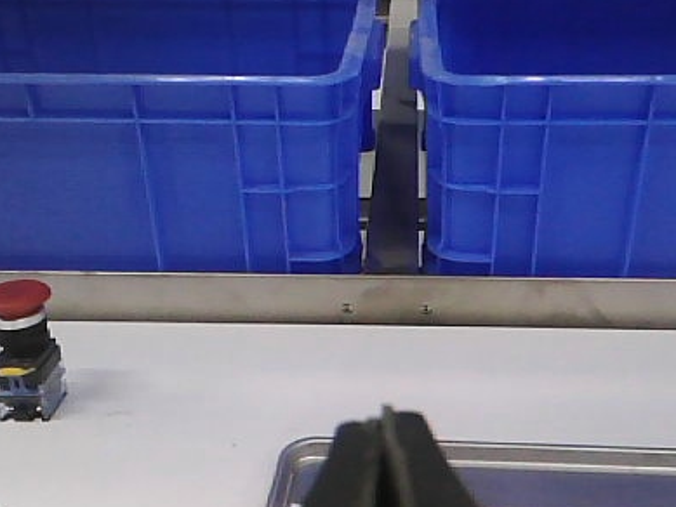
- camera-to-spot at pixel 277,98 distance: 54.8 cm
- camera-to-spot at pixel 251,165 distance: 57.6 cm
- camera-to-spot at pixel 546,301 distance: 59.9 cm
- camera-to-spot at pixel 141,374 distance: 55.3 cm
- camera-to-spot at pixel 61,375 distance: 52.4 cm
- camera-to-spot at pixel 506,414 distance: 49.9 cm
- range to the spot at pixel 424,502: 8.9 cm
